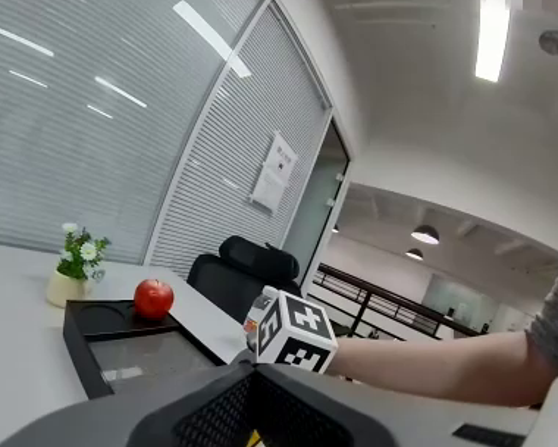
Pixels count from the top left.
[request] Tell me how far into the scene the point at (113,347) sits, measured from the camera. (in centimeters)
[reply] 25.5
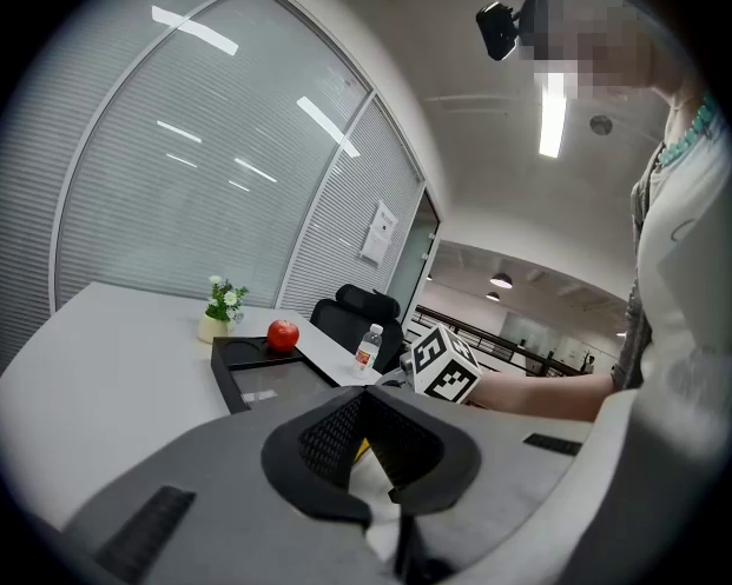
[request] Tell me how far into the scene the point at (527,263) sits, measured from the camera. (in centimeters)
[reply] 210.3
